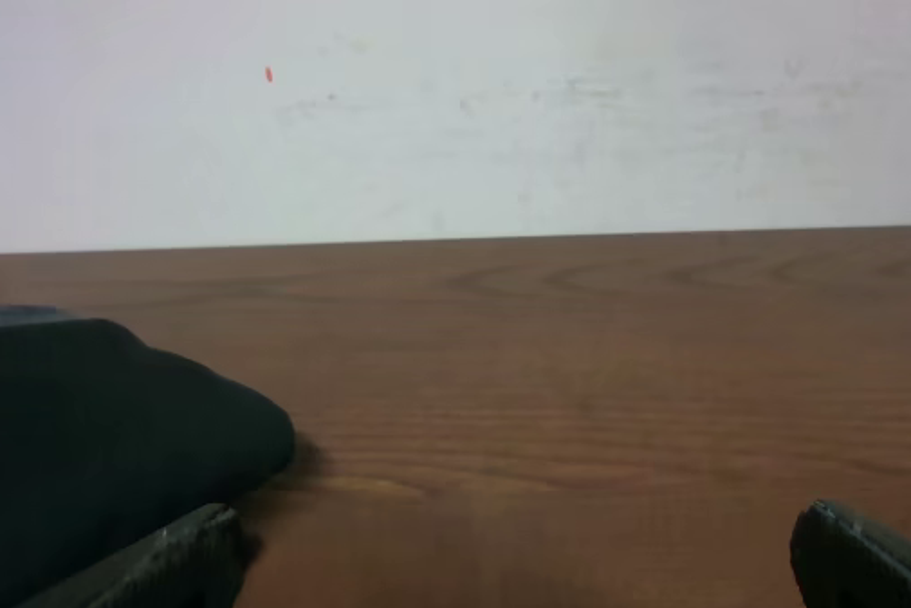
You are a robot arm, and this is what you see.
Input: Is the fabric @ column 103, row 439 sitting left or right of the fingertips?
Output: left
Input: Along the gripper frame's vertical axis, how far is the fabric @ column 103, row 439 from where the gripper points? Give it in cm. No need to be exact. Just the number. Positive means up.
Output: -7
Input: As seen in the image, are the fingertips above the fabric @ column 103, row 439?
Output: no
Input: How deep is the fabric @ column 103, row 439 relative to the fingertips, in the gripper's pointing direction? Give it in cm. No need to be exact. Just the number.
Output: 11
